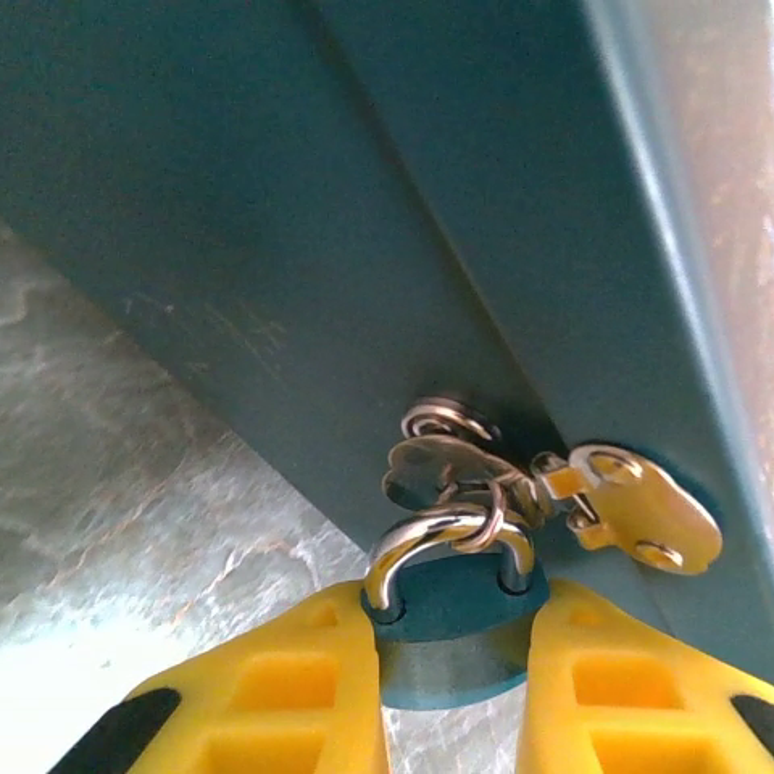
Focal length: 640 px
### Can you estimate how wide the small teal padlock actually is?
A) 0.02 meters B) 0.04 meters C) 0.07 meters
A

